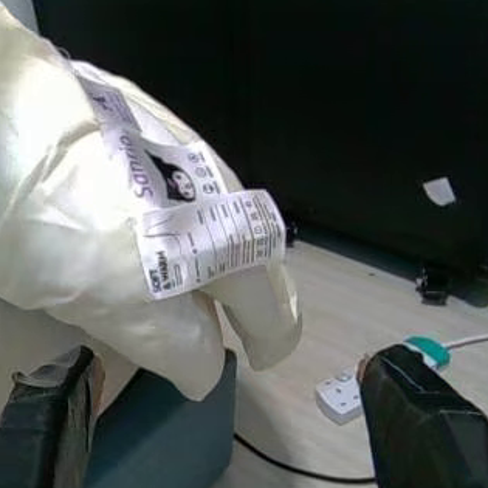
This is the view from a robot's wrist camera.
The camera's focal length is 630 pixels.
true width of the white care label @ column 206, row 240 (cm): 4.6
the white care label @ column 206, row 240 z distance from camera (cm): 36.4
